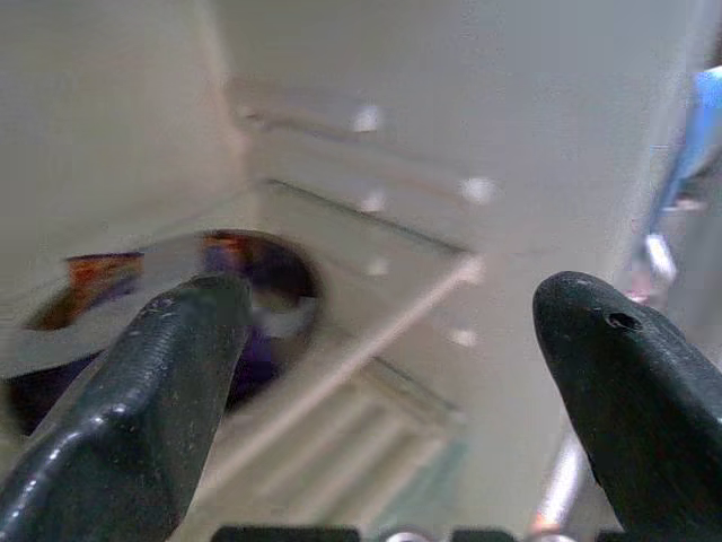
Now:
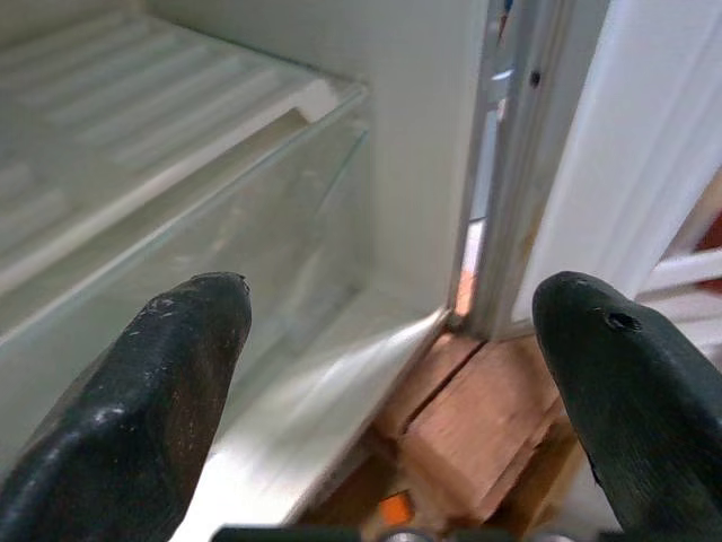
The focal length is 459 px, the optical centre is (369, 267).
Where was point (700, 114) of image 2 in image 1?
out of view
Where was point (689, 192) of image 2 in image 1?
out of view
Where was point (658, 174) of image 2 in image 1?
out of view
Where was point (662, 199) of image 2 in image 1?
out of view
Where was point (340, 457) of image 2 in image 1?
out of view
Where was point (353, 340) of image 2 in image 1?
out of view
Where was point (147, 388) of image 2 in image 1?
on the gripper
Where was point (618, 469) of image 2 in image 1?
on the gripper
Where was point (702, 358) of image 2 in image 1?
on the gripper
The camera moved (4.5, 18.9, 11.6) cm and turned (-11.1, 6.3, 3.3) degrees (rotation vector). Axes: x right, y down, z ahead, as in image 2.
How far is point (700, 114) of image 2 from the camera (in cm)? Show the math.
Match in image 1: out of view, so can't triangulate
Depth by eye ≈ 22.5 cm
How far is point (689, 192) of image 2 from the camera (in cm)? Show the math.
Match in image 1: out of view, so can't triangulate
Depth by eye ≈ 24.6 cm
